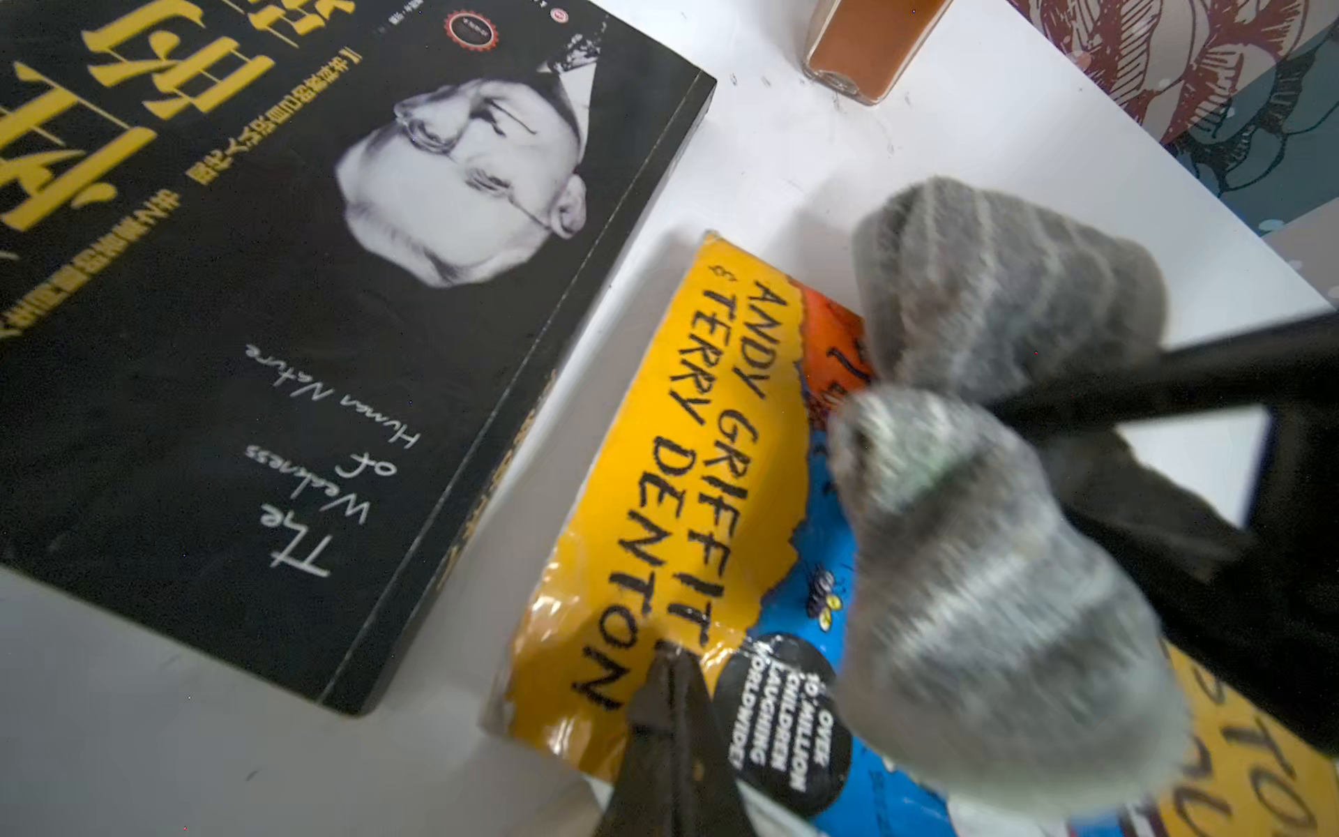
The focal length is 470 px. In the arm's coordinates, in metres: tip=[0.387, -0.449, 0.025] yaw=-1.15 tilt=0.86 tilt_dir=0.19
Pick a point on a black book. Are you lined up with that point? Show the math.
Black book: pixel (291, 291)
Spot straight below the gripper: (659, 671)
Offset right in the picture: about -0.086 m
Offset up in the picture: about 0.074 m
Picture right, in the arm's axes = (cos(yaw), sin(yaw)) = (cos(-1.15), sin(-1.15)) = (0.408, -0.913)
Picture up, in the arm's axes = (-sin(yaw), cos(yaw)) = (0.913, 0.408)
Move = offset right * picture right + offset up * picture up = -0.086 * (0.408, -0.913) + 0.074 * (0.913, 0.408) = (0.032, 0.109) m
Target = tip + move = (0.387, -0.449) + (0.032, 0.109) = (0.419, -0.340) m
Length of the move = sqrt(0.032^2 + 0.109^2) = 0.114 m
Lined up (within 0.02 m)? 0.114 >= 0.02, so no
